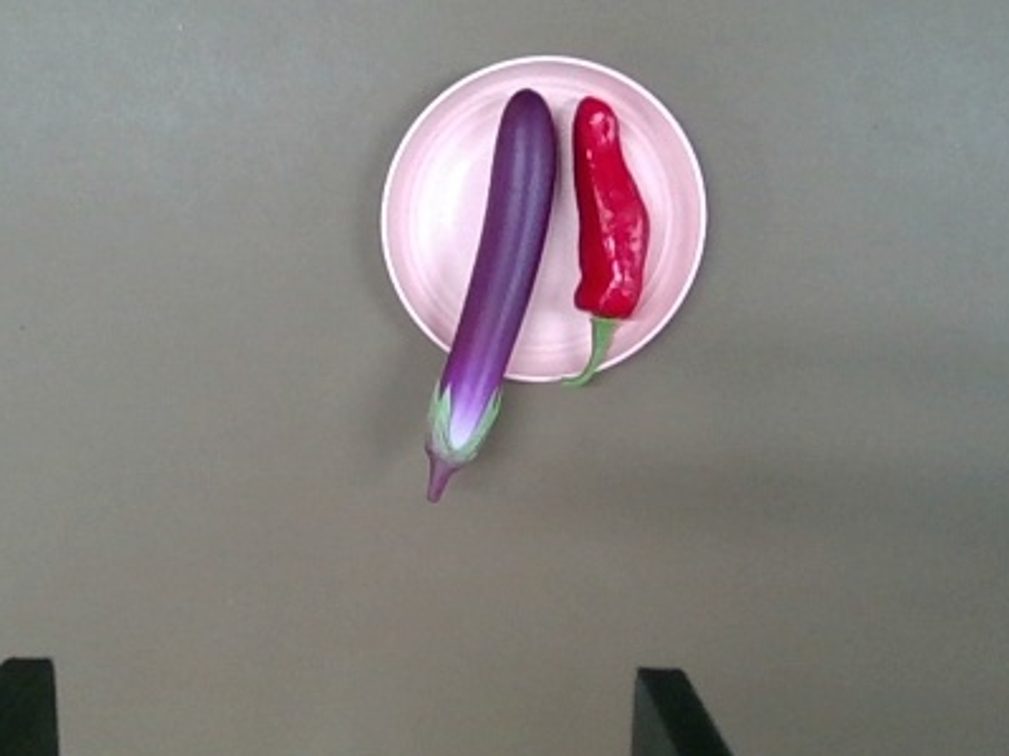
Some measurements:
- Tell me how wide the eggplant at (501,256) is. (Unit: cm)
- About 3.7 centimetres across.
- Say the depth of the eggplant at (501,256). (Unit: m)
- 0.568 metres.
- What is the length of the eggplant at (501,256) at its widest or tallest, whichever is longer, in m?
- Roughly 0.222 metres at its longest.
